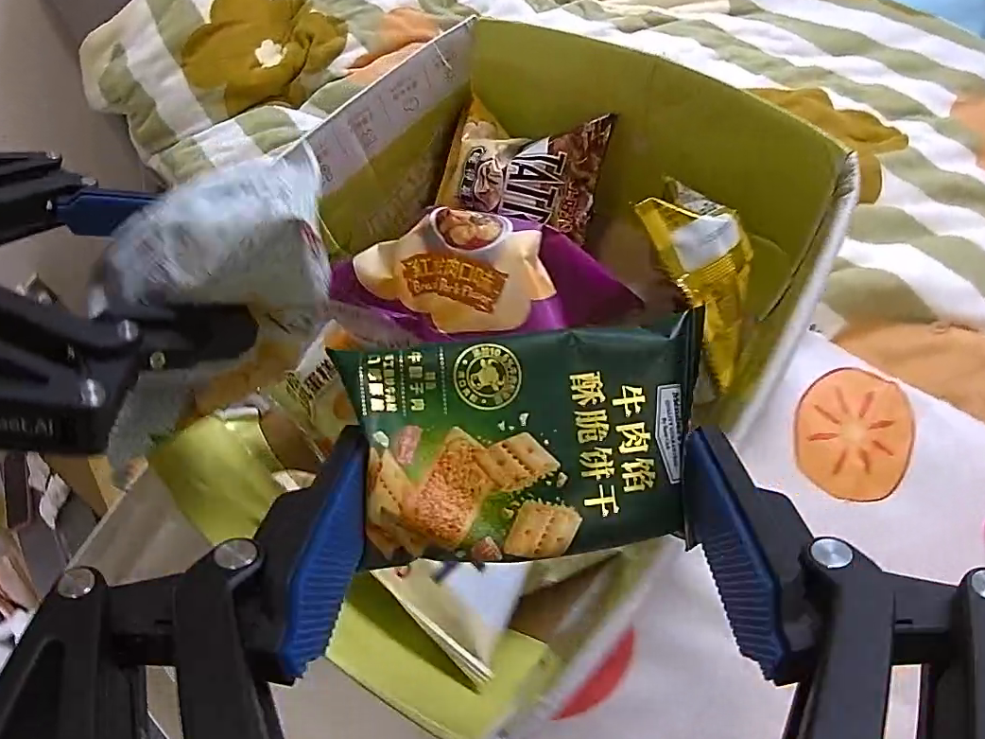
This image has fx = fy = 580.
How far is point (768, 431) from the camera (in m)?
0.296
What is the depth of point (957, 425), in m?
0.275
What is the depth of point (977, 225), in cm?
54.2
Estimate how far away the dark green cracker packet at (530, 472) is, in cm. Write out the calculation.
Real span ≈ 4.4 cm
Opposite edges: (515, 335), (540, 557)
Apparent span = √((540 - 515)² + (557 - 335)²) = 223 px
Distance from the camera = focal length · real span / apparent span = 580 · 4.4 / 223 = 11.4 cm
